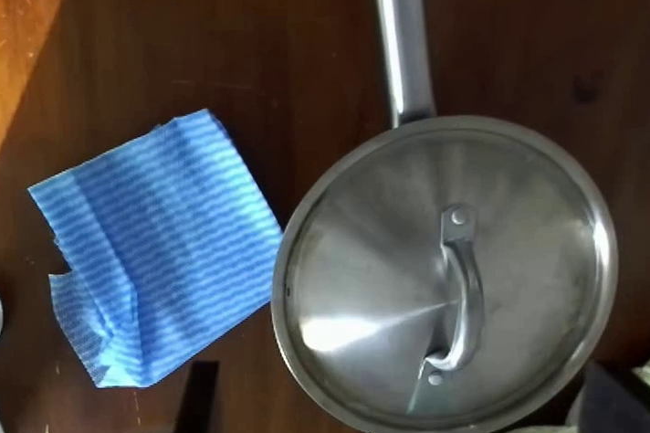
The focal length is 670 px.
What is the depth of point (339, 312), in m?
0.39
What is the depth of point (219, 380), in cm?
48.4
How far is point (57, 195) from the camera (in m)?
0.41
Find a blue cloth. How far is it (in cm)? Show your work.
Location: (168, 252)
Edge pixels: (53, 304), (267, 202)
Size in the image = √((267 − 53)² + (304 − 202)²) = 237 px
Actual size ≈ 16.0 cm
Distance from the camera = focal length × actual size / size in the image = 670 × 16.0 / 237 = 45.2 cm
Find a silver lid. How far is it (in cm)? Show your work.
Location: (363, 279)
Edge pixels: (275, 278), (614, 278)
Size in the image = 614 − 275 = 339 px
Actual size ≈ 18.9 cm
Distance from the camera = focal length × actual size / size in the image = 670 × 18.9 / 339 = 37.4 cm
